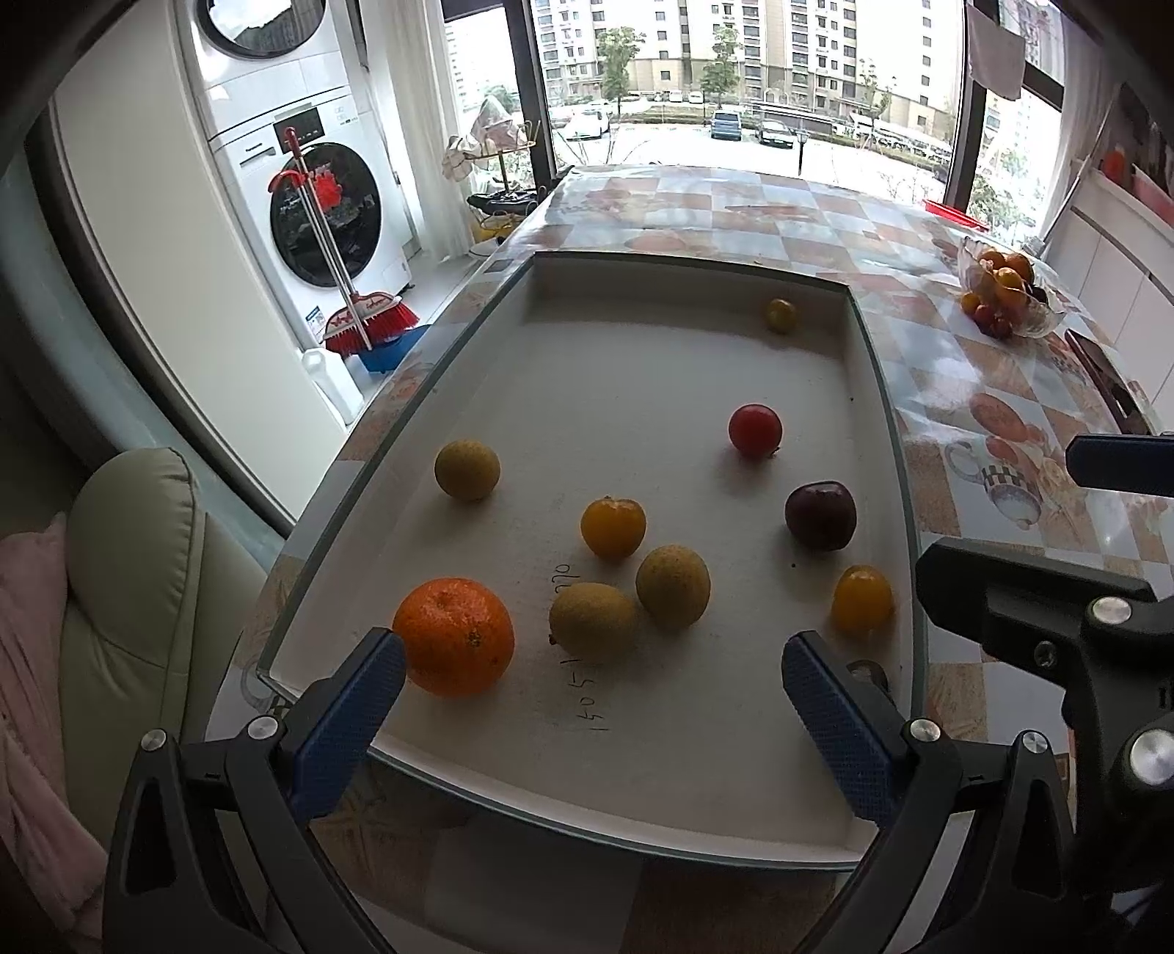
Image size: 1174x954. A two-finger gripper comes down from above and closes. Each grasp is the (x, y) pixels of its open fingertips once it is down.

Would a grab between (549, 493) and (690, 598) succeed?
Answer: No

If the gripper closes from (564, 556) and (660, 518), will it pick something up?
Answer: Yes

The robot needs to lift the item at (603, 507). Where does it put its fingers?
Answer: [[522, 567], [703, 517]]

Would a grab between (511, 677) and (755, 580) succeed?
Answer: Yes

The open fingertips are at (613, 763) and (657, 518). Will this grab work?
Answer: No

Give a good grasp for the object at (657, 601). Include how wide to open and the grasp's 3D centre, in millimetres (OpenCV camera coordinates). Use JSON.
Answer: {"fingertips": [[500, 630], [757, 588]], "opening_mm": 90, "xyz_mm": [13, 37, 148]}

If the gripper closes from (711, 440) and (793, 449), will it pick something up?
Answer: Yes

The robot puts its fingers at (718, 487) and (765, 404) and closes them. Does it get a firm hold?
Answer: Yes

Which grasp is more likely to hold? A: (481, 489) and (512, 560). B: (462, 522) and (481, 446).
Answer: B

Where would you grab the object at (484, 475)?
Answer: [[430, 500], [516, 463]]

